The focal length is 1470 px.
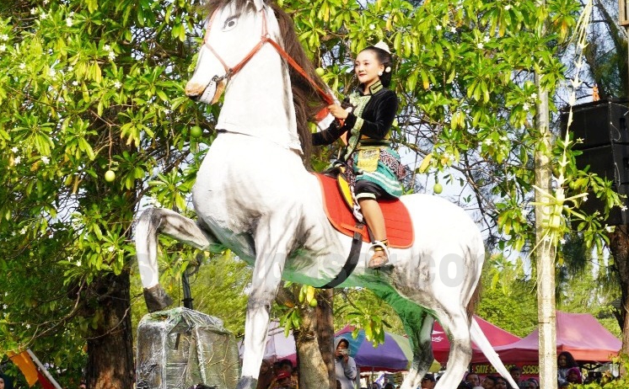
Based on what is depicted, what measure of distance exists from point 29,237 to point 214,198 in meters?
6.55

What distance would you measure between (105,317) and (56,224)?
233 cm

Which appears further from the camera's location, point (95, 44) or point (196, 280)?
point (196, 280)

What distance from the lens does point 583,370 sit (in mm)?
21965

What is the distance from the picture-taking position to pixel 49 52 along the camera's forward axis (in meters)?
12.2

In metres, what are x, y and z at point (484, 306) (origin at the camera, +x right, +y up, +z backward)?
(4.58, -3.03, -39.41)

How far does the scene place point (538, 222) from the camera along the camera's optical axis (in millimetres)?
13389

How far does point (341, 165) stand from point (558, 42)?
7.29 meters

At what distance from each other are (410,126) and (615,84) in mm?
6127

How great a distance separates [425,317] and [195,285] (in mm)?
27224

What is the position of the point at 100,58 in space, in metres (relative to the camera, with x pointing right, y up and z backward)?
(-1.80, 1.15, -12.46)

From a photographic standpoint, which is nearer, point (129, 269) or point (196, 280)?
point (129, 269)

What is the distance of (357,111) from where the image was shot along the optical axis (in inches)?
306

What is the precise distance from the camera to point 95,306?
15.1 metres

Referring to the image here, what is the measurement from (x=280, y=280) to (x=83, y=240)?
5384 millimetres

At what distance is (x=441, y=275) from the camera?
7946mm

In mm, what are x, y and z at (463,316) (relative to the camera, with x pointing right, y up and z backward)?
(816, -667, -8011)

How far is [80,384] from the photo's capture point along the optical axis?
55.9 ft

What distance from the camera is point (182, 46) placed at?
12995 mm

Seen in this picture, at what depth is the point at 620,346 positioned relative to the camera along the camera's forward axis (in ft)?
70.2

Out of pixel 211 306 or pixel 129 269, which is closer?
pixel 129 269
